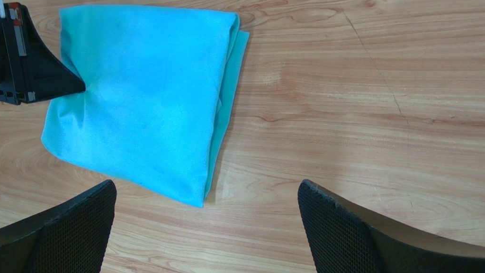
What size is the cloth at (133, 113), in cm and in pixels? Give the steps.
Physical span: about 20.4 cm
Endpoints: (119, 177), (158, 7)
Span in the image = sqrt((158 - 119)^2 + (177 - 7)^2) = 174 px
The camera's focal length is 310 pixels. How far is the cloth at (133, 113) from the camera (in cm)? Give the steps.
Distance from the camera = focal length * physical span / span in the image = 310 * 20.4 / 174 = 36.3 cm
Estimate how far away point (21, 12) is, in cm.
29.6
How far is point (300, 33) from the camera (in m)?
0.318
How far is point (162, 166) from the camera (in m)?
0.346
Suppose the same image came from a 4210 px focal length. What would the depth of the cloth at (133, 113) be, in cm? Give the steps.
Distance from the camera = focal length * physical span / span in the image = 4210 * 20.4 / 174 = 493.6 cm
